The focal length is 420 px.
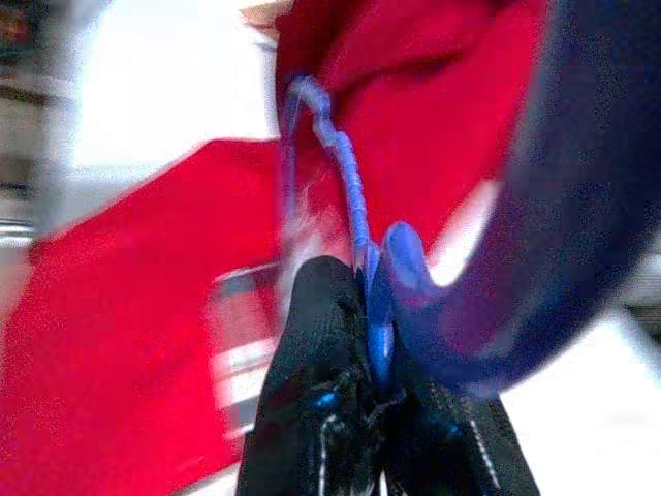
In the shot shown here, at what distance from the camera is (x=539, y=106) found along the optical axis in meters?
0.071

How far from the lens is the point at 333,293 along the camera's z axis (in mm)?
74

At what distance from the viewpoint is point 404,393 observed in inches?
2.59

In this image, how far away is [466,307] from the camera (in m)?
0.072

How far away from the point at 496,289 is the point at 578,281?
14 mm

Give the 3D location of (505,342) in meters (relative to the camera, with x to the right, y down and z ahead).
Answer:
(0.030, 0.017, 0.071)

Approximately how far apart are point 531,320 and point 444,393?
20 mm

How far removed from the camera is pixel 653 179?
0.067 m

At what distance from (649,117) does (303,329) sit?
66 millimetres

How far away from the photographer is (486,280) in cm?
7.3

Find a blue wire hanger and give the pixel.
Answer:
(351, 197)

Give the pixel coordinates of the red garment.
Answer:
[125,352]

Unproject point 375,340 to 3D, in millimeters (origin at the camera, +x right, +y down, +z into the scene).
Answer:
(8, 16, 72)

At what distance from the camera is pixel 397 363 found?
0.069 m

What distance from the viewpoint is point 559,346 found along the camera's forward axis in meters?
0.072
